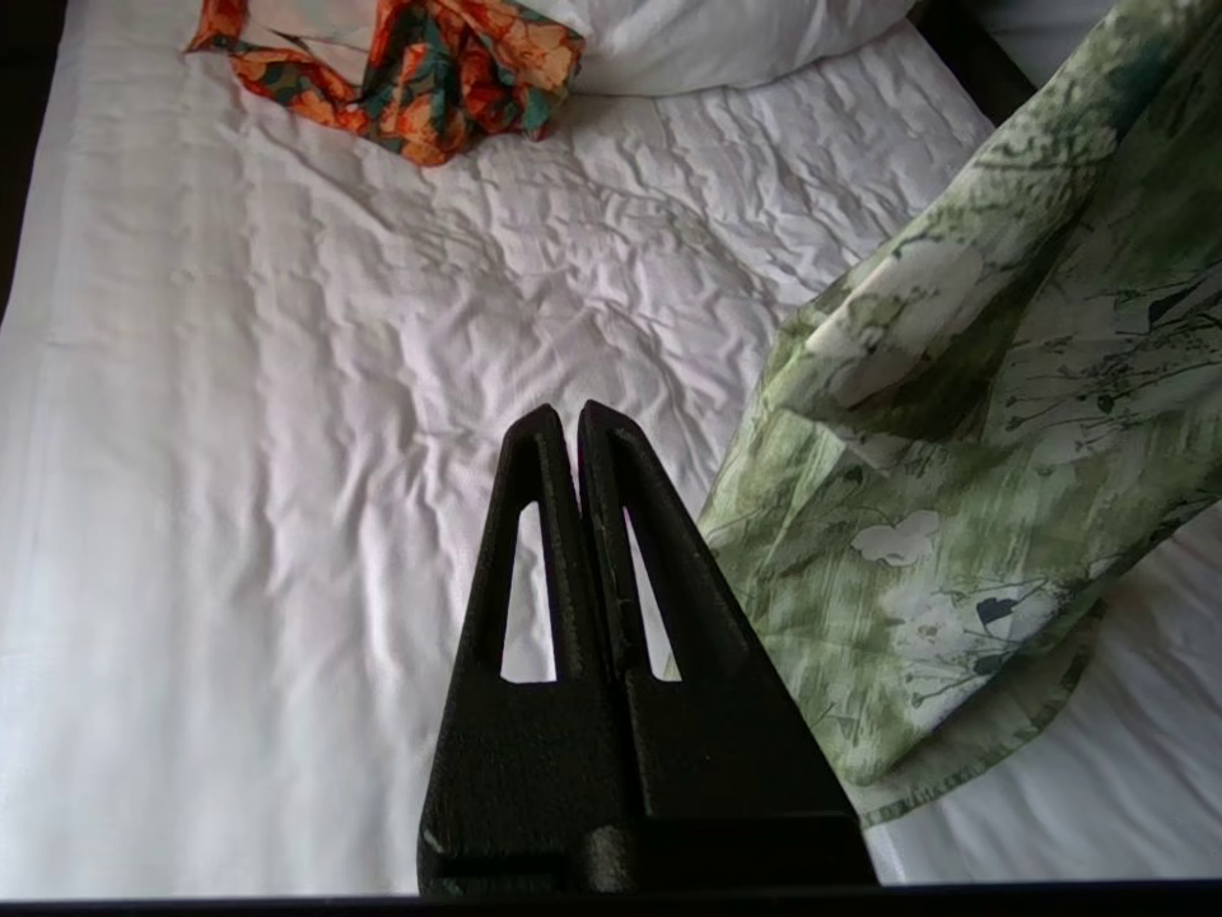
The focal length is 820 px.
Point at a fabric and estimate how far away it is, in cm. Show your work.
Position in the image: (465, 74)
Endpoints: (241, 82), (569, 82)
Span in the image = 569 - 241 = 328 px
Physical span ≈ 36.9 cm
Depth = focal length * physical span / span in the image = 820 * 36.9 / 328 = 92.2 cm
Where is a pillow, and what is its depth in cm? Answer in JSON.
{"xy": [668, 46], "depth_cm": 96.4}
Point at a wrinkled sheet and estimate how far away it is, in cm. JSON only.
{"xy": [301, 313], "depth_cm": 76.1}
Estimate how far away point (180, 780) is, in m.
0.523
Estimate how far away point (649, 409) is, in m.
0.739
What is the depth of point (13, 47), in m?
1.743
